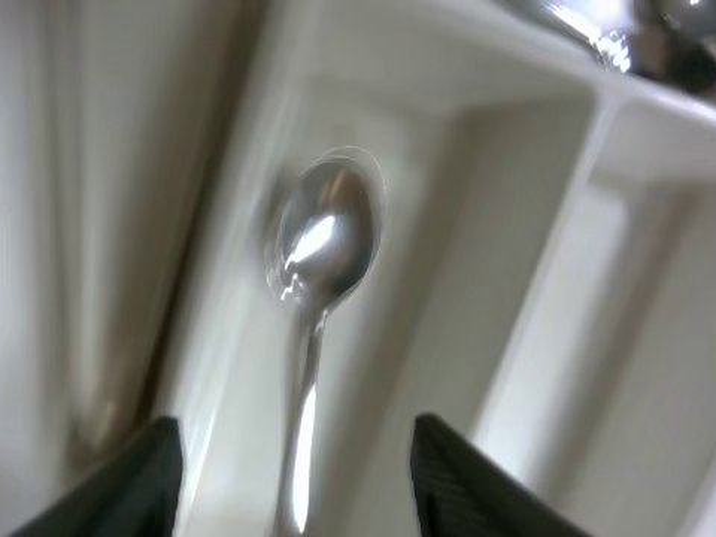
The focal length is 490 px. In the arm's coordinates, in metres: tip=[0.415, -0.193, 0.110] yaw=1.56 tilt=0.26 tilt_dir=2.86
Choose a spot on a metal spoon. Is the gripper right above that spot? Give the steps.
Metal spoon: pixel (322, 248)
Spot straight below the gripper: (279, 296)
Offset right in the picture ≈ 0.018 m
Offset up in the picture ≈ 0.020 m
Picture right, in the arm's axes = (cos(yaw), sin(yaw)) = (cos(1.56), sin(1.56)) = (0.011, 1.000)
Picture up, in the arm's axes = (-sin(yaw), cos(yaw)) = (-1.000, 0.011)
Move = offset right · picture right + offset up · picture up = 0.018 · (0.011, 1.000) + 0.020 · (-1.000, 0.011) = (-0.020, 0.018) m
Target = tip + move = (0.415, -0.193) + (-0.020, 0.018) = (0.395, -0.175) m
Length of the move = √((-0.020)² + 0.018²) = 0.027 m
Lined up (within 0.02 m)? 0.027 ≥ 0.02, so no
